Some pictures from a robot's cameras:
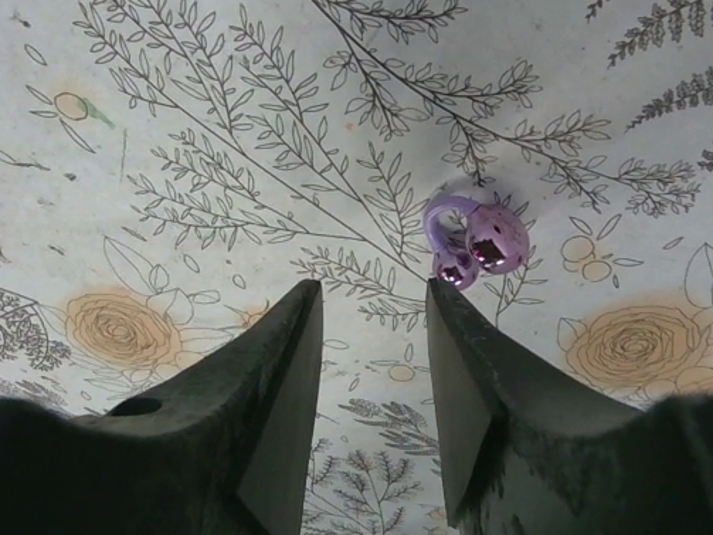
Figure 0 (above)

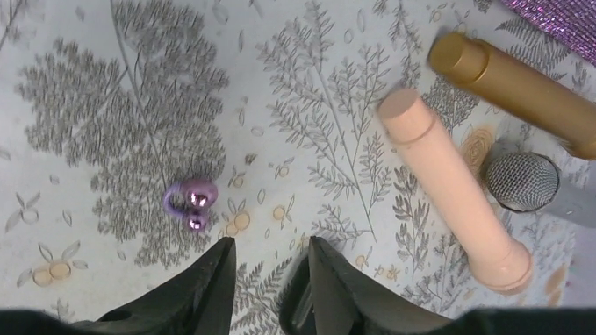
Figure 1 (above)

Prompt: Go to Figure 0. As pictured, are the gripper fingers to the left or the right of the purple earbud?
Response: left

